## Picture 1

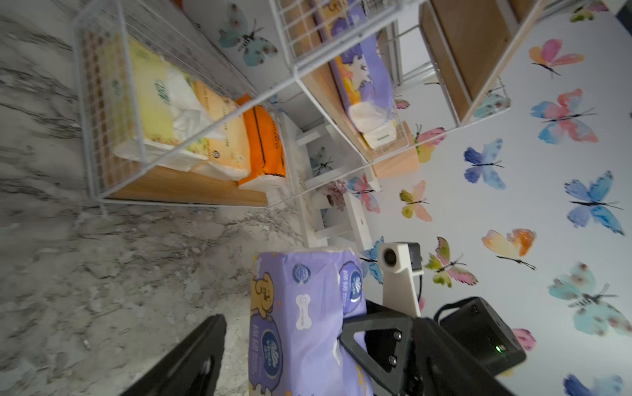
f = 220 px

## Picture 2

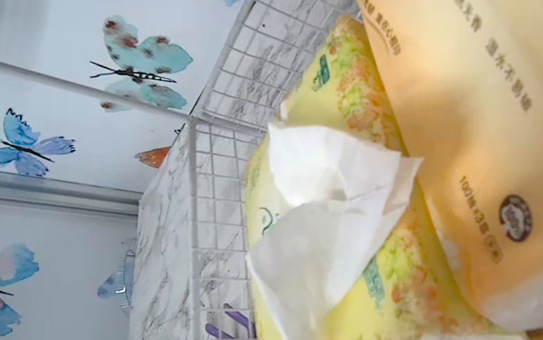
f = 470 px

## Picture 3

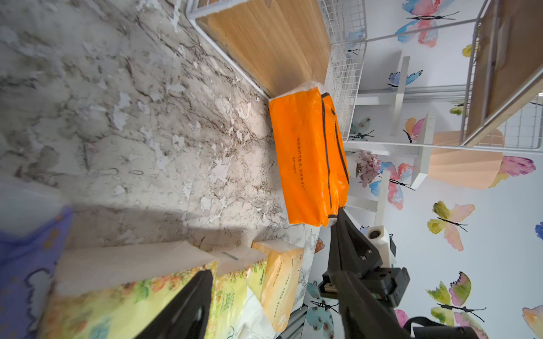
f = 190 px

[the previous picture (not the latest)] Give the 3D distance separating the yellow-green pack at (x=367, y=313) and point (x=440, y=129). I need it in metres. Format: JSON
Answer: {"value_m": 0.053}
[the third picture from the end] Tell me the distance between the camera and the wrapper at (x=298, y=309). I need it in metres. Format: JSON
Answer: {"value_m": 0.148}
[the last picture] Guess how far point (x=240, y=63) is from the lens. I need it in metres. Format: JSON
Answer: {"value_m": 0.200}
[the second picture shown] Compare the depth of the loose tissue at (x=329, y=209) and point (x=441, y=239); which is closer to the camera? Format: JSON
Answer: {"value": "point (x=441, y=239)"}
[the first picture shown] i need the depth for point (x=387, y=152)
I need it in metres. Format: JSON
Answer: {"value_m": 0.407}
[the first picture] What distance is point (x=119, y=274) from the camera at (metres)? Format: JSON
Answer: {"value_m": 0.225}
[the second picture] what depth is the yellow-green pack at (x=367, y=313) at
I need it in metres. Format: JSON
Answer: {"value_m": 0.128}
